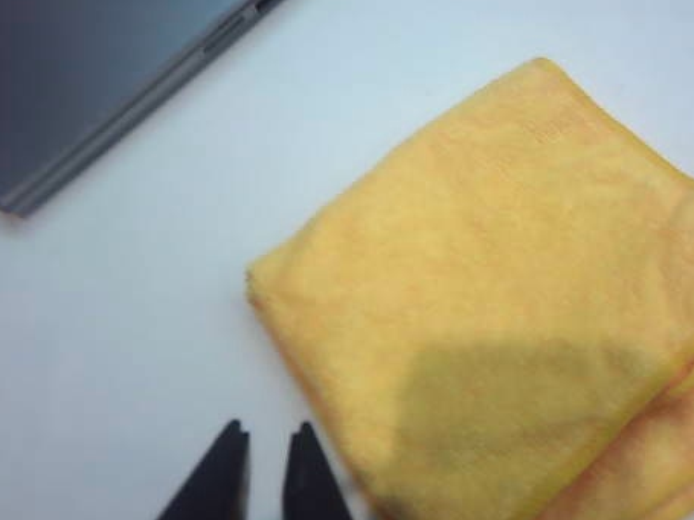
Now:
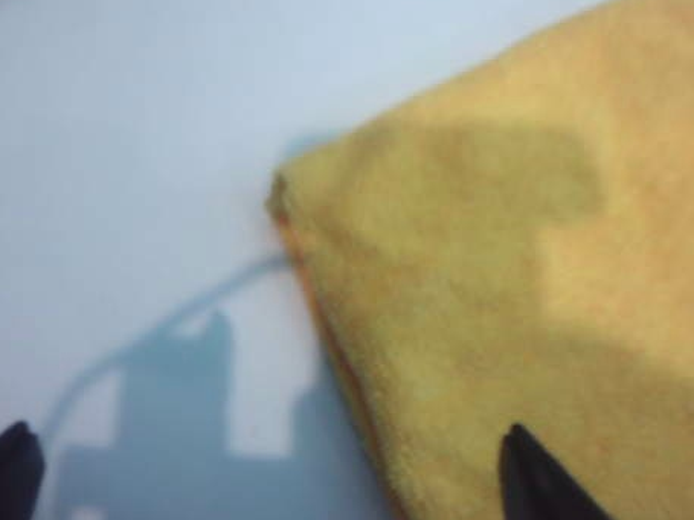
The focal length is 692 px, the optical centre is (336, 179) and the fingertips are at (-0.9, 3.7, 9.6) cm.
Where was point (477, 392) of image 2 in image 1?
[390, 378]
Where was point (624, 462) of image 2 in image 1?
[490, 400]
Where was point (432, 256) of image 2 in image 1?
[349, 296]
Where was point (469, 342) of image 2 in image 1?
[380, 346]
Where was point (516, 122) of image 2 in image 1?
[389, 204]
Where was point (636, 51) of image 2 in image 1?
[451, 146]
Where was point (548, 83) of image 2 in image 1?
[404, 176]
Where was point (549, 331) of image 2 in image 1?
[431, 329]
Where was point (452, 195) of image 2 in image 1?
[356, 256]
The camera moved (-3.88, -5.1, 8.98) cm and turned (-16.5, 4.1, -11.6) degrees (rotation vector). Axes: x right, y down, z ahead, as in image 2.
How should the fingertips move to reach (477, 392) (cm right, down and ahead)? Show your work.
In image 1: (390, 378)
Lens distortion: small
Corrected for the turn = (390, 378) rotated by (16.5, -4.1, 11.6) degrees = (320, 176)
Parallax in y = 176 − 392 = -216 px
Pixels from centre = 176 − 179 = -3 px
Depth = (focal length × move down − pixels from centre × move ahead) / parallax = (692 × (-5.1) − (-3) × 8.98) / (-216) = (-3529.2 − (-26.94)) / (-216) = -3502.26 / (-216) = 16.2 cm
Right of the camera = (x − centre x) × depth / focal length = (477 − 336) × 16.2 / 692 = 3.3 cm
Down from the camera = (y − centre y) × depth / focal length = (392 − 179) × 16.2 / 692 = 5.0 cm
From the fingertips = (right, down, depth) − fingertips = (3.3, 5.0, 16.2) − (-0.9, 3.7, 9.6) = (4.2, 1.3, 6.6) cm
Would closing now pinch that exact spot? no
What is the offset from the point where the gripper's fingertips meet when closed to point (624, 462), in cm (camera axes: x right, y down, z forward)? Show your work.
In image 1: (490, 400)
Lens distortion: small
Corrected for the turn = (490, 400) rotated by (16.5, -4.1, 11.6) degrees = (407, 213)
Parallax in y = 213 − 462 = -249 px
Pixels from centre = 213 − 179 = 34 px
Depth = (focal length × move down − pixels from centre × move ahead) / parallax = (692 × (-5.1) − 34 × 8.98) / (-249) = (-3529.2 − 305.32) / (-249) = -3834.52 / (-249) = 15.4 cm
Right of the camera = (x − centre x) × depth / focal length = (624 − 336) × 15.4 / 692 = 6.4 cm
Down from the camera = (y − centre y) × depth / focal length = (462 − 179) × 15.4 / 692 = 6.3 cm
From the fingertips = (right, down, depth) − fingertips = (6.4, 6.3, 15.4) − (-0.9, 3.7, 9.6) = (7.3, 2.6, 5.8) cm
Would closing now pinch that exact spot? no
